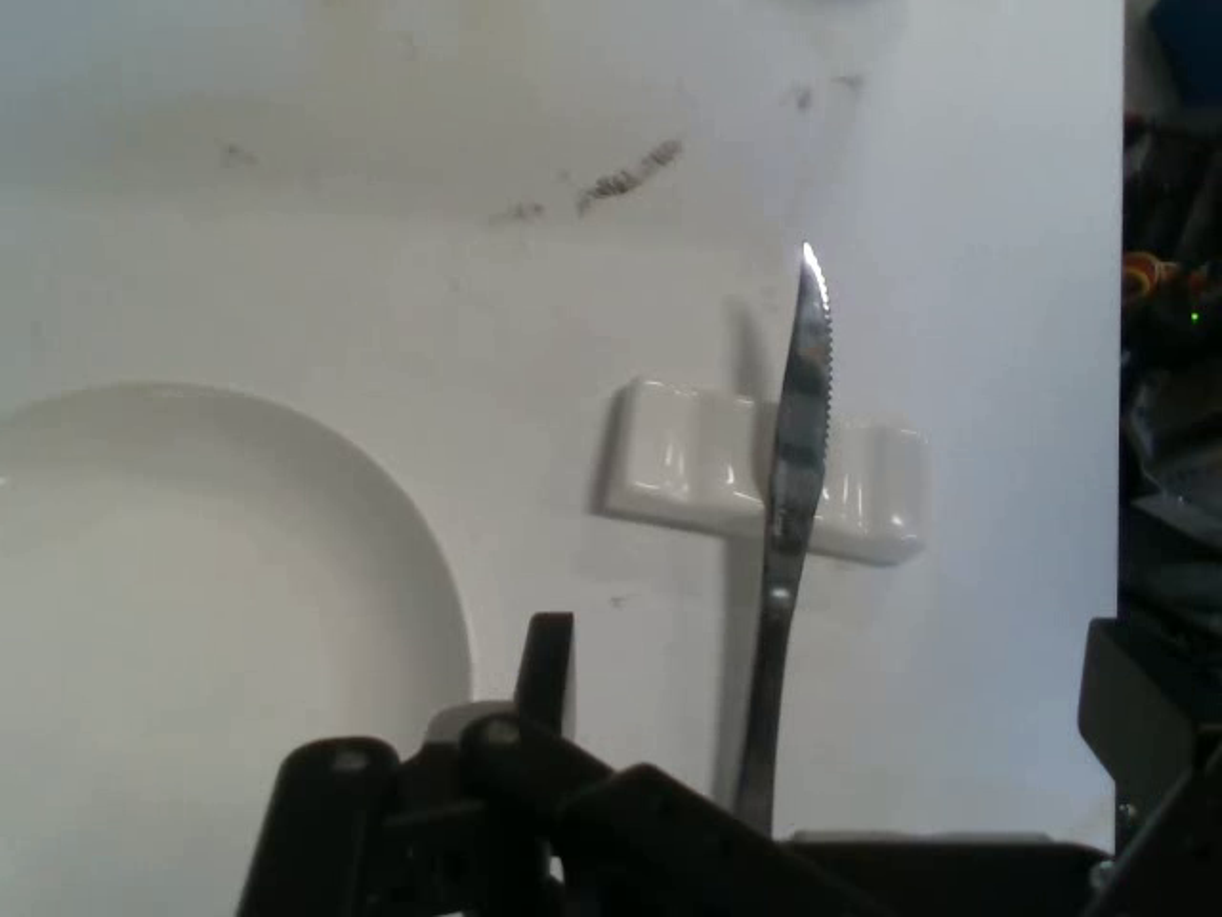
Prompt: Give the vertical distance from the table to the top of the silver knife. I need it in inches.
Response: It reaches 1.4 in.

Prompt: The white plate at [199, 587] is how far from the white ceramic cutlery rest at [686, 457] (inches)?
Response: Straight line: 5.9 in.

